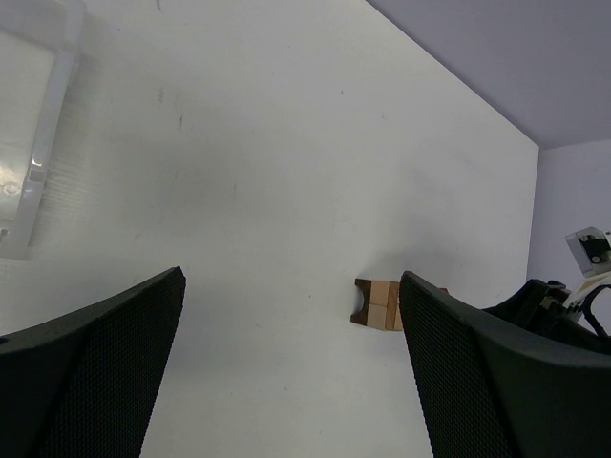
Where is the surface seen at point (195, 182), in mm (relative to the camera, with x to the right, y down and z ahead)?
(-110, -49, 376)

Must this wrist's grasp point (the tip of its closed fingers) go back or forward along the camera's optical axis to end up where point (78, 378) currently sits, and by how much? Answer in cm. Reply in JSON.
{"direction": "back", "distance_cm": 6.7}

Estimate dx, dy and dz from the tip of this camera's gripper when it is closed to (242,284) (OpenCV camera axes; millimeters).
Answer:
(-61, 41, 260)

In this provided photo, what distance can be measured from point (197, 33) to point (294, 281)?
0.943 ft

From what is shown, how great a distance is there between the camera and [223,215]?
39.5 centimetres

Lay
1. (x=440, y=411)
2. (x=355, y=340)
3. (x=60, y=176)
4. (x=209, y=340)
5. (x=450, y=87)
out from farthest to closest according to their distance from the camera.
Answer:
(x=450, y=87) > (x=355, y=340) > (x=209, y=340) > (x=60, y=176) > (x=440, y=411)

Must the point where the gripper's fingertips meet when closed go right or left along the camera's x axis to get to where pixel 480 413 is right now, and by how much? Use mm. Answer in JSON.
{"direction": "right", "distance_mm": 43}

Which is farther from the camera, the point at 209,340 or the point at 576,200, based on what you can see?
the point at 576,200

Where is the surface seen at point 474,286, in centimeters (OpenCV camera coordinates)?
(31.7, 10.3, 69.3)

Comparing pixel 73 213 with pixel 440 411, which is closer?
pixel 440 411

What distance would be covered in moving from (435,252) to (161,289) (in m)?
0.561

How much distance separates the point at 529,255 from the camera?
2.847 ft

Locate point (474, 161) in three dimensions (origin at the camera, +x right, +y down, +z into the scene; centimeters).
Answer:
(31.8, -13.0, 69.2)

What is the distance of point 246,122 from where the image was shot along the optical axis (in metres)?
0.410

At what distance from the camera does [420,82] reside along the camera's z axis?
59.2cm

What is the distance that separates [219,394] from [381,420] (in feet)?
0.903

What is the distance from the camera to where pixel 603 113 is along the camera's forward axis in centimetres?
69.9

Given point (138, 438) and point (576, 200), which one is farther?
point (576, 200)

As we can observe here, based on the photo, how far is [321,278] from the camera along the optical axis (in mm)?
475

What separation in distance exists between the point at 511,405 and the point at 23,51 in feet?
1.262

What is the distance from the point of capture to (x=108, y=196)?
330 millimetres

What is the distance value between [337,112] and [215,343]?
1.053ft

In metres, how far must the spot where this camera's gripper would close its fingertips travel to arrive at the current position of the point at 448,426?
0.076

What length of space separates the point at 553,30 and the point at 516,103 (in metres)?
0.209

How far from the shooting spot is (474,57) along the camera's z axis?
606mm

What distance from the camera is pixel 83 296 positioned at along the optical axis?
31.8cm

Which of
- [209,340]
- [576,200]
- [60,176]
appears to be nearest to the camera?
[60,176]
